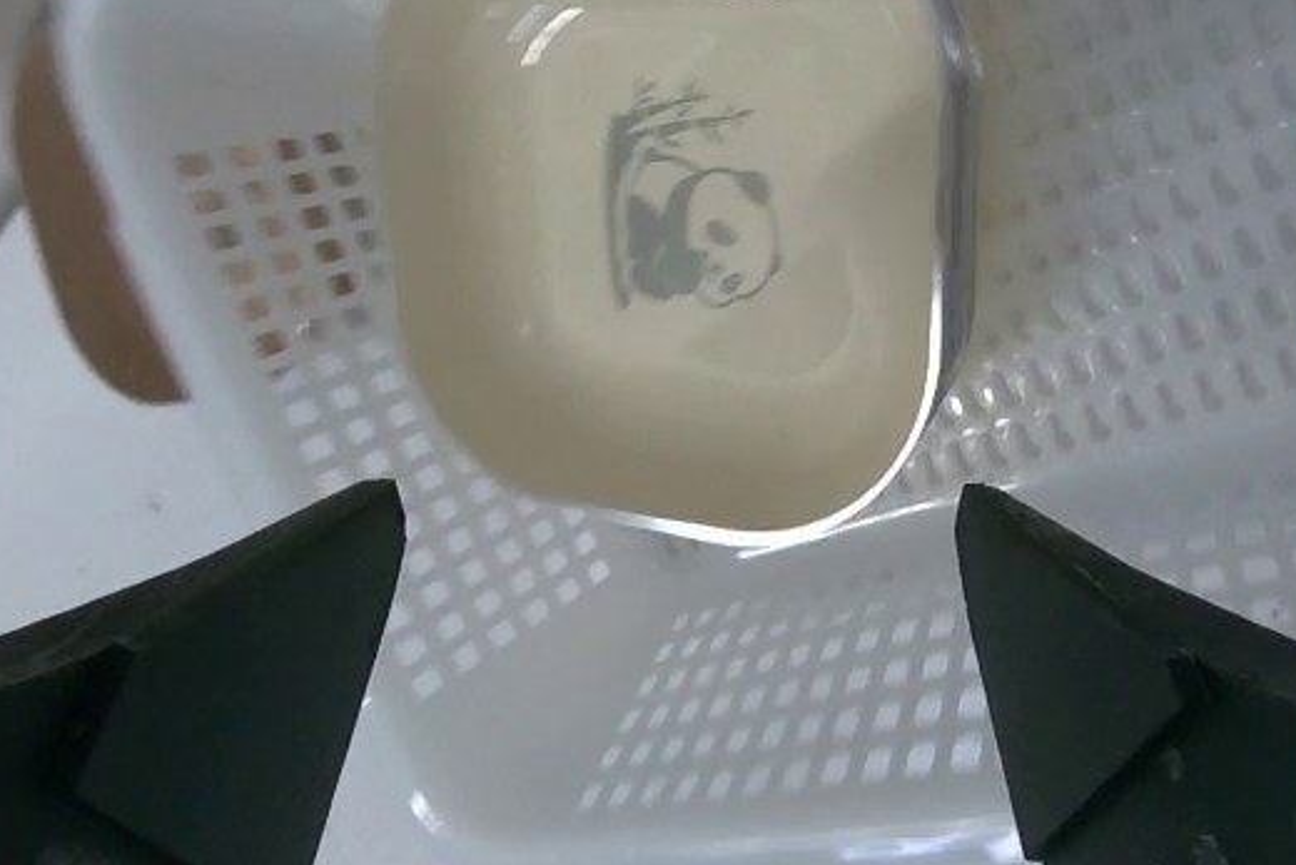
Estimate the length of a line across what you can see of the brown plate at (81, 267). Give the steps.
True size ≈ 13.3 cm
Edge pixels: (17, 71), (141, 403)
Size in the image = √((141 - 17)² + (403 - 71)²) = 354 px
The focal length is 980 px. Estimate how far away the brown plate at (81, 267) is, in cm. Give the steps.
Distance = focal length × true size / size in the image = 980 × 13.3 / 354 = 36.8 cm
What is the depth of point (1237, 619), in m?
0.092
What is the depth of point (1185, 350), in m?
0.250
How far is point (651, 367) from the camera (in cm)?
25.8
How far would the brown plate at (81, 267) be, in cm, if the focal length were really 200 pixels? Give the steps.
Distance = focal length × true size / size in the image = 200 × 13.3 / 354 = 7.5 cm
